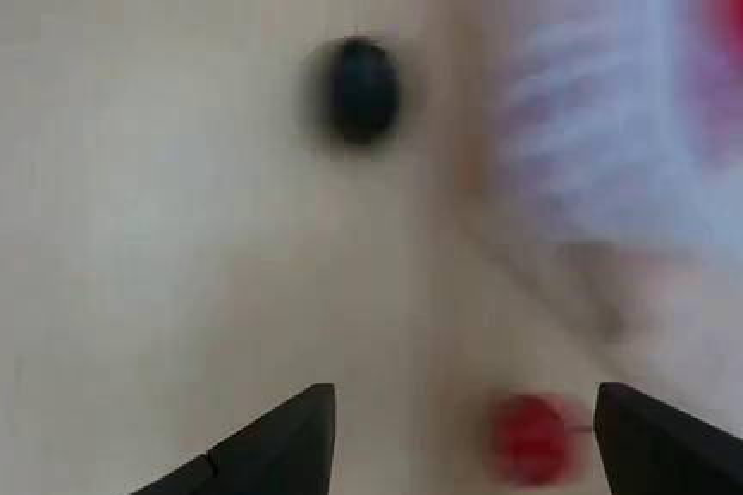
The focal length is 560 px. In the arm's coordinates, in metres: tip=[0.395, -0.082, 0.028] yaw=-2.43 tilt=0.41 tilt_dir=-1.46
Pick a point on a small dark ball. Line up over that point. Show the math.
Small dark ball: at (363, 93)
Where the gripper would land: (438, 384)
Offset right in the picture ~ -0.021 m
Offset up in the picture ~ 0.063 m
Picture right, in the arm's axes = (cos(yaw), sin(yaw)) = (cos(-2.43), sin(-2.43)) = (-0.757, -0.653)
Picture up, in the arm's axes = (-sin(yaw), cos(yaw)) = (0.653, -0.757)
Move = offset right * picture right + offset up * picture up = -0.021 * (-0.757, -0.653) + 0.063 * (0.653, -0.757) = (0.057, -0.034) m
Goal = tip + move = (0.395, -0.082) + (0.057, -0.034) = (0.452, -0.116) m
Length of the move = sqrt(0.057**2 + (-0.034)**2) = 0.066 m
Lined up to begin with (within 0.02 m)? 0.066 >= 0.02, so no
